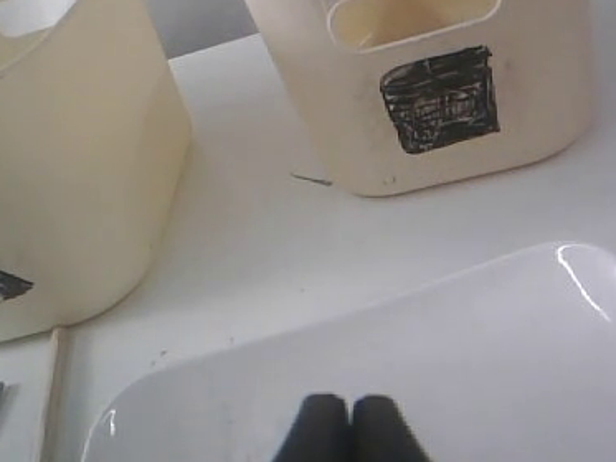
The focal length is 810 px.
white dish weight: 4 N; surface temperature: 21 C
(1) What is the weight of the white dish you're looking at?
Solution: 4 N
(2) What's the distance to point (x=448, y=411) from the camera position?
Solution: Looks like 29.7 cm.
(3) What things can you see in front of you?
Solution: Two cream containers, a white dish, a thin stick, dark gripper tips
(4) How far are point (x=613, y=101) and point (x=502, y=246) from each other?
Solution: Somewhere around 12.1 cm.
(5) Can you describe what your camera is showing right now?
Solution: Two cream plastic containers, one with a scribbled black patch, stand on a white surface behind a shiny white dish, with dark gripper tips at the bottom edge.
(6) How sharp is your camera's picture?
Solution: Somewhat soft and low in detail
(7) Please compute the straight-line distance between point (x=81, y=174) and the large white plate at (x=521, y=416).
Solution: The distance is about 23.2 cm.
